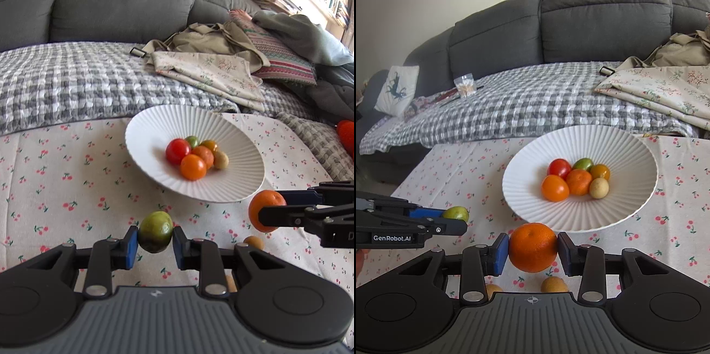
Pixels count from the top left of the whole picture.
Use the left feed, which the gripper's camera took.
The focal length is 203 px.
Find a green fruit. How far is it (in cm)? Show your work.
Location: (156, 231)
Edge pixels: (151, 253), (159, 210)
Apparent span = sqrt((159 - 151)^2 + (253 - 210)^2) = 44 px
Real span: about 3.2 cm
Depth = focal length * real span / apparent span = 203 * 3.2 / 44 = 14.8 cm
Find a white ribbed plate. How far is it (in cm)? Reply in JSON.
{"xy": [235, 188], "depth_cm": 25.8}
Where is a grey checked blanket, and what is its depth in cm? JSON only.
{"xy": [50, 90], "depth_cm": 31.0}
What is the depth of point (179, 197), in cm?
26.7
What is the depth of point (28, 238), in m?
0.19
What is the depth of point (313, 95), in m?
0.52
